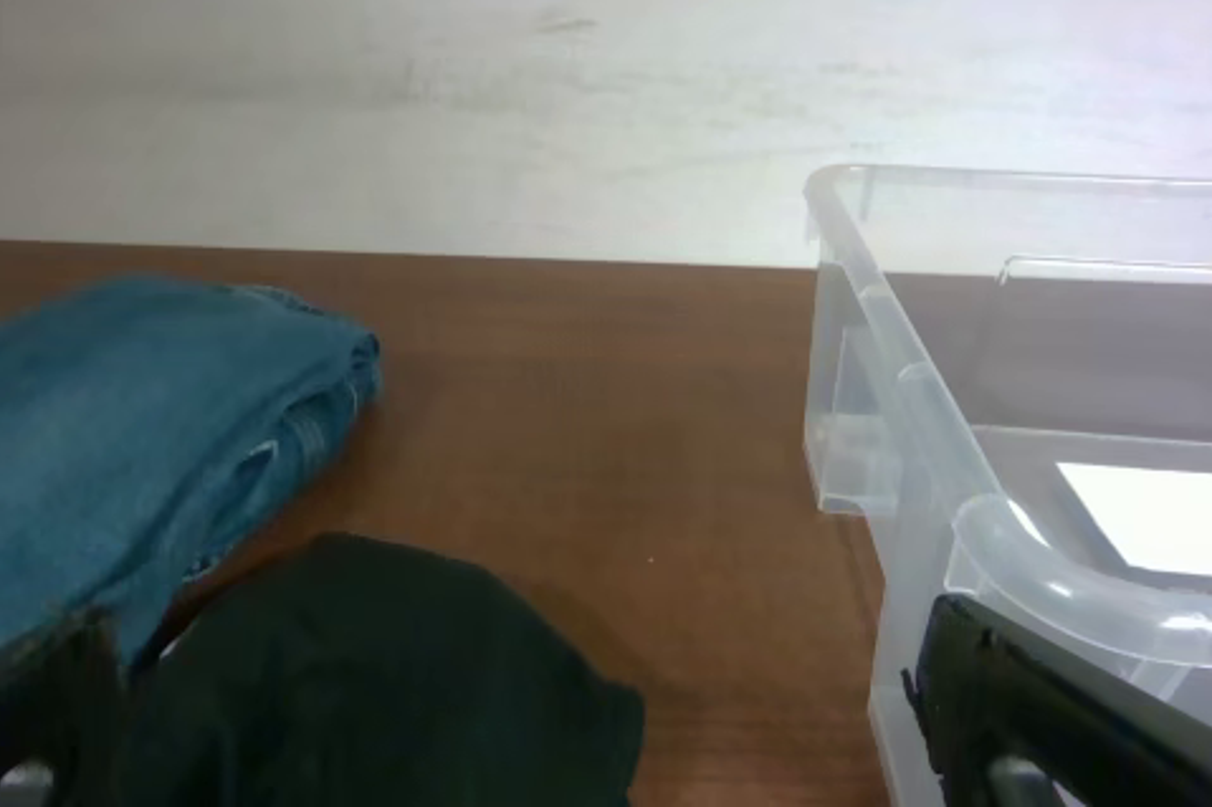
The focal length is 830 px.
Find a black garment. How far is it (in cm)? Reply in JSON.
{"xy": [365, 681], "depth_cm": 25.0}
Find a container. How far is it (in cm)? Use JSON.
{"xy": [1069, 438], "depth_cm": 41.1}
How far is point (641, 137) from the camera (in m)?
0.58
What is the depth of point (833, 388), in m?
0.36
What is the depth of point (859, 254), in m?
0.30
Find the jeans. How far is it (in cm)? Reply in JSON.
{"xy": [6, 486], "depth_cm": 29.9}
